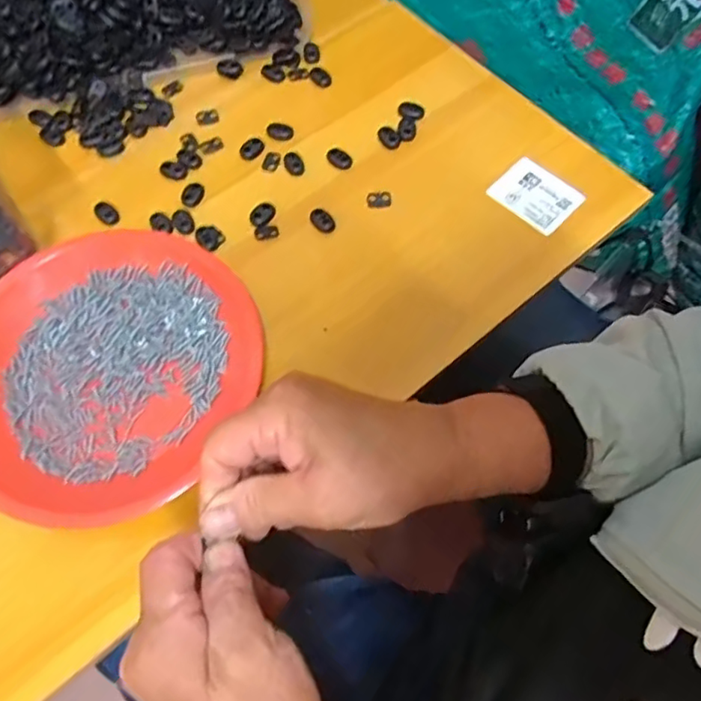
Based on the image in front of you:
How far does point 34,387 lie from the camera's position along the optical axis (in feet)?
1.251

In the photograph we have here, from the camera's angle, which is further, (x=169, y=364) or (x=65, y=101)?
(x=65, y=101)

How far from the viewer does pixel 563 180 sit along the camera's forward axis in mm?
448

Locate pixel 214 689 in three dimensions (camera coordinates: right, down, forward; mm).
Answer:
(-51, 127, 220)

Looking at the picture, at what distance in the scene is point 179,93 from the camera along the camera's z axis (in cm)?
49.2

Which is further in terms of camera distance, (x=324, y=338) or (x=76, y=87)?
(x=76, y=87)

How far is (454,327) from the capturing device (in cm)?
41.0

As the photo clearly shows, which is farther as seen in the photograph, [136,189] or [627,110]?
[627,110]

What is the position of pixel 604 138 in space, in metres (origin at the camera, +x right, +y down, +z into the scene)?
(0.344, -0.287, 0.793)

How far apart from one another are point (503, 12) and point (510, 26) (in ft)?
0.088

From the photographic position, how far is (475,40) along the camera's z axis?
0.825 meters

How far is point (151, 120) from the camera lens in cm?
47.6

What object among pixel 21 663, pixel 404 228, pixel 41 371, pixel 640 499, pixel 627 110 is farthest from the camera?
pixel 627 110

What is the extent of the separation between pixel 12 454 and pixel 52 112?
0.290m

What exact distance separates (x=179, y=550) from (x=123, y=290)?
0.214 meters

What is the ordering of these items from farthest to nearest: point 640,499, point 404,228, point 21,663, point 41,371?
point 404,228
point 41,371
point 21,663
point 640,499

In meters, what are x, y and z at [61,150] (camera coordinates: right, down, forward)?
(-0.233, -0.161, 0.472)

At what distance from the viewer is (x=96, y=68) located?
482 millimetres

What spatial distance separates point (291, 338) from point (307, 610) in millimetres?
187

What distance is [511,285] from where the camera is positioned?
0.426 meters

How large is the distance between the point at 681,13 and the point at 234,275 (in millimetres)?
769

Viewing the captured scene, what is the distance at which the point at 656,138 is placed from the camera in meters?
0.790

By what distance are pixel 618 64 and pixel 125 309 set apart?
30.42 inches
